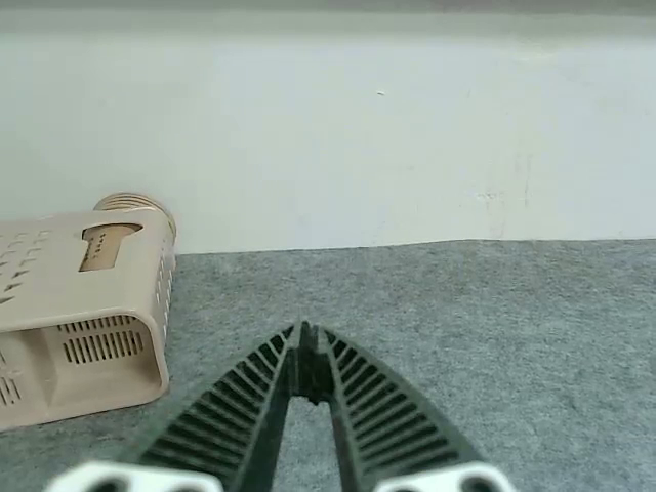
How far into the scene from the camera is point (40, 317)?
0.836ft

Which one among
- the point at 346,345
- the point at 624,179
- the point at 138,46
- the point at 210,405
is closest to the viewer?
the point at 210,405

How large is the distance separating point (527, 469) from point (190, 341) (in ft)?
0.786

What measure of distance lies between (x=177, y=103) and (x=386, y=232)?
0.237 meters

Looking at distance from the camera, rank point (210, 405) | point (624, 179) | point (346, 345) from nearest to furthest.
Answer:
point (210, 405) < point (346, 345) < point (624, 179)

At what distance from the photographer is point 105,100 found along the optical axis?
1.338ft

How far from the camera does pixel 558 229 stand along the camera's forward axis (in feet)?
1.653

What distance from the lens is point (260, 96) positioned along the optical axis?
1.375 feet

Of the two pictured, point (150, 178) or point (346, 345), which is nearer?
point (346, 345)

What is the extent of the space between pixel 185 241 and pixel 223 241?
0.039m

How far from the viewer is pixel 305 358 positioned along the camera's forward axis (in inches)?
4.83

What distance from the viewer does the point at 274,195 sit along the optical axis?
0.460 meters

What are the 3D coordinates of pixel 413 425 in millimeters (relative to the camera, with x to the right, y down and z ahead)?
(14, 34, 89)

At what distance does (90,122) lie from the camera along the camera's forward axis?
0.414 m

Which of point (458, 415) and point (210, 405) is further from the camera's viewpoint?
point (458, 415)

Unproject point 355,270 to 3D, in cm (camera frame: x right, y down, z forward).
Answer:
(1.5, 2.3, 44.5)

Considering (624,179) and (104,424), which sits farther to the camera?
(624,179)

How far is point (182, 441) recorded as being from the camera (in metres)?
0.083

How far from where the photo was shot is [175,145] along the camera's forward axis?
1.413ft

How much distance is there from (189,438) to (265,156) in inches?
14.98

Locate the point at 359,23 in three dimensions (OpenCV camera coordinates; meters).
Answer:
(0.017, -0.193, 0.400)

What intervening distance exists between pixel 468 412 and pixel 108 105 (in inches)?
15.11

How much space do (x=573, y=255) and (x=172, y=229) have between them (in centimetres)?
40.4
